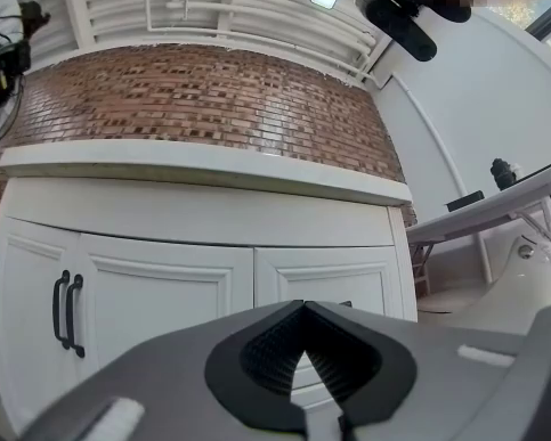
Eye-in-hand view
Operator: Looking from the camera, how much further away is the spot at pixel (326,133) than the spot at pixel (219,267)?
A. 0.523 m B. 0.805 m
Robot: B
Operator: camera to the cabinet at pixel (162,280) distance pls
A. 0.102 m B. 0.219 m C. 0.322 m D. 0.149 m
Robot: B
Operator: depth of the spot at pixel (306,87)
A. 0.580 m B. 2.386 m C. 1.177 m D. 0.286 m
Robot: C
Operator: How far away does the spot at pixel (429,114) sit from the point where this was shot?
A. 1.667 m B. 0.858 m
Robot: B
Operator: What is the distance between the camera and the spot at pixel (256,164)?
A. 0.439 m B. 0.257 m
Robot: B
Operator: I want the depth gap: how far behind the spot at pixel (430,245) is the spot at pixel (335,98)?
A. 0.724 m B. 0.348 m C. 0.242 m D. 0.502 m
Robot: D
